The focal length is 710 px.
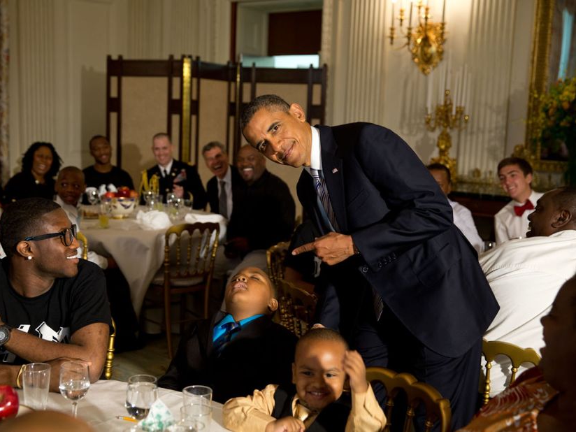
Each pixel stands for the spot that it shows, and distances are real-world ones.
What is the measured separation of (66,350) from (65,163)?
22.5 ft

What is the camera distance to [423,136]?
23.6ft

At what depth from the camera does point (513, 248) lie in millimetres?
2538

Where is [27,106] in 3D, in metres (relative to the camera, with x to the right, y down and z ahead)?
(-3.04, -1.28, 8.14)

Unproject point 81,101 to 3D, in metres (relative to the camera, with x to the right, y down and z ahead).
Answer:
(-2.54, -1.42, 8.59)

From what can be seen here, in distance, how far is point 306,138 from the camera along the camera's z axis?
2.22 meters

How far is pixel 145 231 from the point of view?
4.83m

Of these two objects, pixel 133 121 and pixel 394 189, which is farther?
pixel 133 121

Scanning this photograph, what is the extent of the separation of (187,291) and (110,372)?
2340 millimetres

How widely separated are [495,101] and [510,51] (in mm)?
462

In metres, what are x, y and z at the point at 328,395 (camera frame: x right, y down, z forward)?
(0.11, 0.48, 1.88)

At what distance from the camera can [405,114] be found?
23.9 ft

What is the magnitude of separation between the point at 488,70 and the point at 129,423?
5.77 m

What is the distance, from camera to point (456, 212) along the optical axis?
4.41 meters

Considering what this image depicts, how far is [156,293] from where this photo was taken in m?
4.76

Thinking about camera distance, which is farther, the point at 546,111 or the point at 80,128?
the point at 80,128

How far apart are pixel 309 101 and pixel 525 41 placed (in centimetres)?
222

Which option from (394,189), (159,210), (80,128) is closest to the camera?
(394,189)

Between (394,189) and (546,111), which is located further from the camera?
(546,111)

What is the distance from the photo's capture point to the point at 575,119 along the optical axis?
5226 mm

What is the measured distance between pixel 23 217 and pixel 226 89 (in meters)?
5.63

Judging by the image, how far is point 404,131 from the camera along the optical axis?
729 centimetres

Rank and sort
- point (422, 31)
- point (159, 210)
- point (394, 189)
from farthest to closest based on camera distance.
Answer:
point (422, 31)
point (159, 210)
point (394, 189)
